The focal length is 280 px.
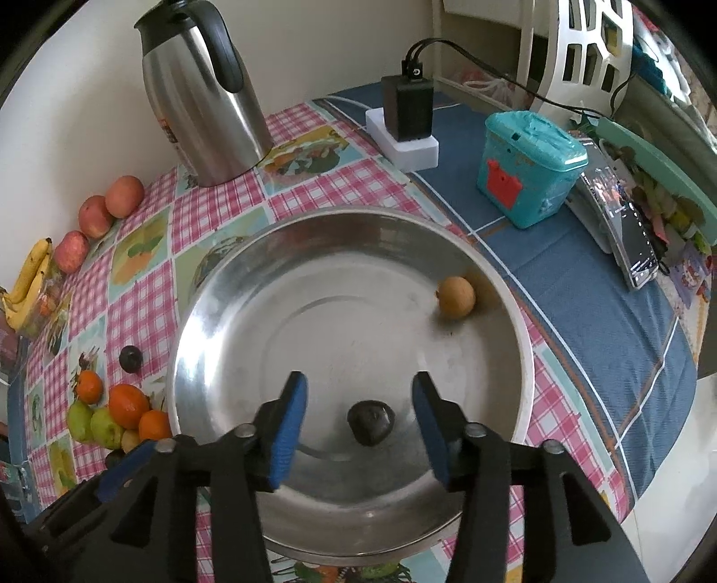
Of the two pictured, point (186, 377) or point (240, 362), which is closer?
point (186, 377)

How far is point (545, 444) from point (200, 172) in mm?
403

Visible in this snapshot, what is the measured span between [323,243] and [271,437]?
0.527 ft

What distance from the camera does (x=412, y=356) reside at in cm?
17.8

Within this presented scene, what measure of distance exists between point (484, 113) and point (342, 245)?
0.355m

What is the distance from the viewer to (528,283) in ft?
0.622

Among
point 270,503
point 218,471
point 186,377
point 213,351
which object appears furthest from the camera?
point 213,351

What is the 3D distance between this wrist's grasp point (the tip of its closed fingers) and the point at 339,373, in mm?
52

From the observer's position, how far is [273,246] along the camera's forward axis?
202 millimetres

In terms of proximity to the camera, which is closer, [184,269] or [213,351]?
[213,351]

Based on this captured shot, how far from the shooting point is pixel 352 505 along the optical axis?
0.452 feet

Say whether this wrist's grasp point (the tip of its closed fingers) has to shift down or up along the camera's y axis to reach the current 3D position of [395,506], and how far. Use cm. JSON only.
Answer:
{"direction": "down", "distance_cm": 8.2}

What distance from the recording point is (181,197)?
30.5 cm

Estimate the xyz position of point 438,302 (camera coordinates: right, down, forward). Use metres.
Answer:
(0.054, -0.004, 0.176)

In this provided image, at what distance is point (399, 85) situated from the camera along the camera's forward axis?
0.183 meters

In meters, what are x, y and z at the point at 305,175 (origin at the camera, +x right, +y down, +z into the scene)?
(-0.057, -0.145, 0.272)

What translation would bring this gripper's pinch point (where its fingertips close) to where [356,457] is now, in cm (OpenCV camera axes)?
(-0.2, 5.6, 2.4)

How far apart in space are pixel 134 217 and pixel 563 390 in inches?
22.27

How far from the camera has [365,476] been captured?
0.147 meters

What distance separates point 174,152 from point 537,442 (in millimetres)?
602

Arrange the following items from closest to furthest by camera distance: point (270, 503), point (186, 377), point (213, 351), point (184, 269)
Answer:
point (270, 503) → point (186, 377) → point (213, 351) → point (184, 269)

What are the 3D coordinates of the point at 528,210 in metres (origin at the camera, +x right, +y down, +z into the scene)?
(0.146, -0.084, 0.192)

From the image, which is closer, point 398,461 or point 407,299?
point 398,461

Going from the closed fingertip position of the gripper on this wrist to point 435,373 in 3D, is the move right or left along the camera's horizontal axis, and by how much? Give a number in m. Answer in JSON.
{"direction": "right", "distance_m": 0.050}

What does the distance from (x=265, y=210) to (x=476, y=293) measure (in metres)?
0.212

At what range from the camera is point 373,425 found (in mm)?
146

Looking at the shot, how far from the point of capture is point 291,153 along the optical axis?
301 mm
